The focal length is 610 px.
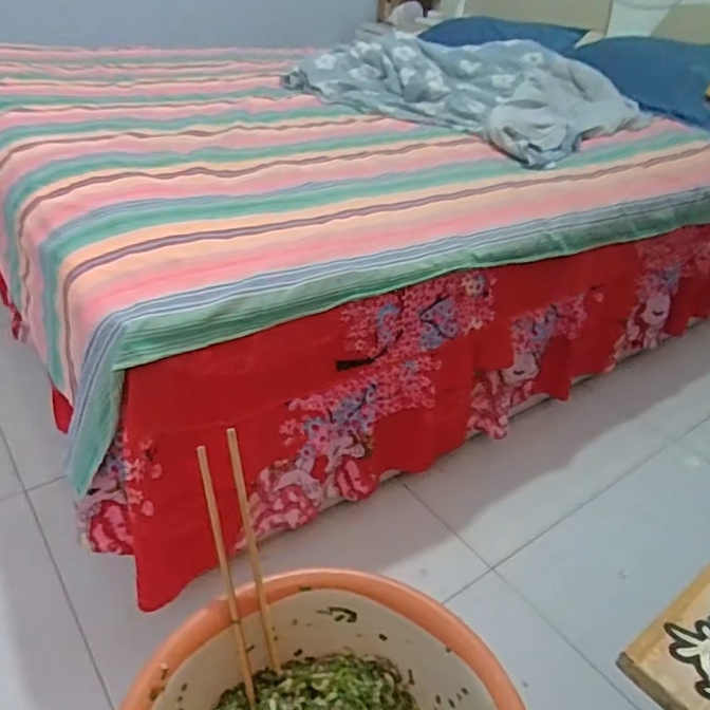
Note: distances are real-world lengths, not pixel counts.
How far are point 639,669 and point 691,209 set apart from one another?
124.4cm

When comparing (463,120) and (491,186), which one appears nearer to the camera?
(491,186)

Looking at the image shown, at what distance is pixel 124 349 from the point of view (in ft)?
2.250

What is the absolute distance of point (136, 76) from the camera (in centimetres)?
168.8

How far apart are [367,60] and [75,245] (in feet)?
4.069

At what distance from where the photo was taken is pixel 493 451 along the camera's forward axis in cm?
124.2

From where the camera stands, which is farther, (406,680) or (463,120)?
(463,120)

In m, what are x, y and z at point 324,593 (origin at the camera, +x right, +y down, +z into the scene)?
(-0.026, 0.208, 0.530)

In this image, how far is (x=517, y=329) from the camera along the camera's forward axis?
3.742 feet

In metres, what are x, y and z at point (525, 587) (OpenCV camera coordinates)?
(0.285, 0.390, 1.014)

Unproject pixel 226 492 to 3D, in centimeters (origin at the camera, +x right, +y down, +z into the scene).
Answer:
(-18.0, 19.3, 85.1)

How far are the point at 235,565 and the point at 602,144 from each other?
1.324m

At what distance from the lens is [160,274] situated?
777 mm

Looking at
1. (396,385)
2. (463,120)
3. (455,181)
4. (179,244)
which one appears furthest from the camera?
(463,120)

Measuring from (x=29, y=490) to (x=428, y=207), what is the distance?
875 mm

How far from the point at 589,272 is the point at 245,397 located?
0.762 meters

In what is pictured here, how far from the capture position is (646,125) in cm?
172.7

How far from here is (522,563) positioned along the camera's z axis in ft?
3.472

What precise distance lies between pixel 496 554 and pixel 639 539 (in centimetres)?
26.5

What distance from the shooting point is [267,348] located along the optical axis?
79.8 centimetres

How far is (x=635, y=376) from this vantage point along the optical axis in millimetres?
1524

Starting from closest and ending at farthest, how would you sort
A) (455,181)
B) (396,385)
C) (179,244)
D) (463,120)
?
(179,244)
(396,385)
(455,181)
(463,120)

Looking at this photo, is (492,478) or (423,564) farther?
(492,478)
